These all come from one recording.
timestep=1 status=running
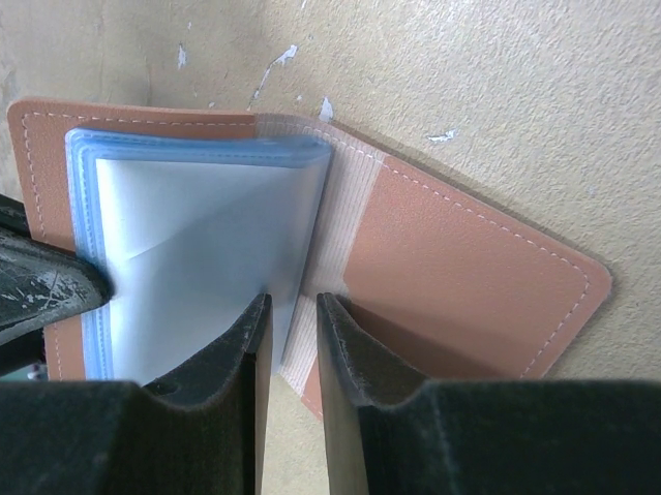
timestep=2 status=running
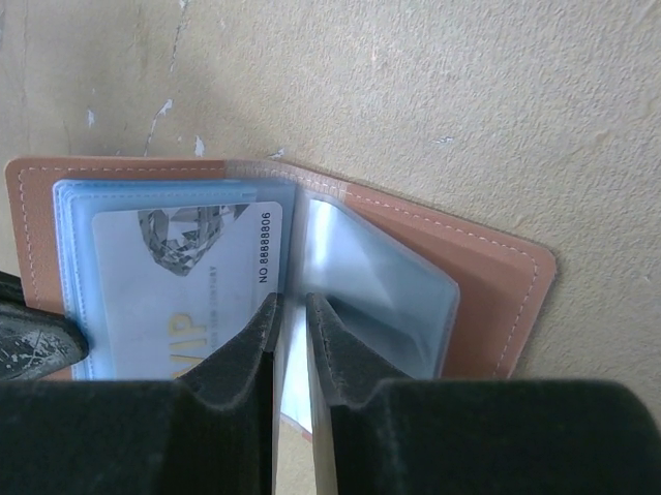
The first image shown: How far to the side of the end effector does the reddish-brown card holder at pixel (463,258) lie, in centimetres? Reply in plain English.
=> The off-center distance of the reddish-brown card holder at pixel (463,258) from the gripper centerline is 4.3 cm right.
